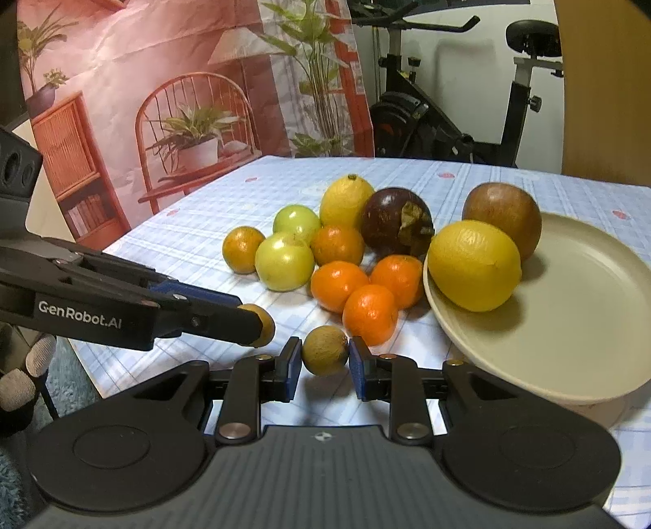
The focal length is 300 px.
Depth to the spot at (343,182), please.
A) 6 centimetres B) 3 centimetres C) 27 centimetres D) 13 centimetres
C

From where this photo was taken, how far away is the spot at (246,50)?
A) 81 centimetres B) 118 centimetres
A

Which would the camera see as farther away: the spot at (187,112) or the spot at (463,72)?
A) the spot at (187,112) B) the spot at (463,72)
B

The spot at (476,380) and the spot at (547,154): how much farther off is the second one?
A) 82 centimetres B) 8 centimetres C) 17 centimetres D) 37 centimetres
A

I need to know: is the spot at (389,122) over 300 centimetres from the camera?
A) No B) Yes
A

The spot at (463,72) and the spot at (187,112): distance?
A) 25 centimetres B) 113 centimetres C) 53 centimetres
B

